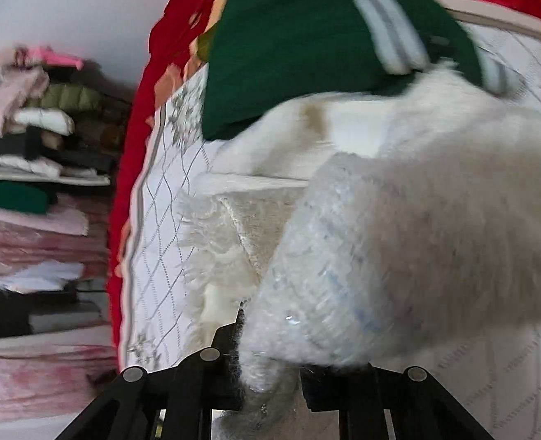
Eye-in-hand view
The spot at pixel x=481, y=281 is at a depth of 10.5 centimeters.
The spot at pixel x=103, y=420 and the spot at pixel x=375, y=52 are 21.8 centimeters apart.
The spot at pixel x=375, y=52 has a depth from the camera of 12.9 centimeters.
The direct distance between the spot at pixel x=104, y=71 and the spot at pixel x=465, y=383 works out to 166.7 centimeters.
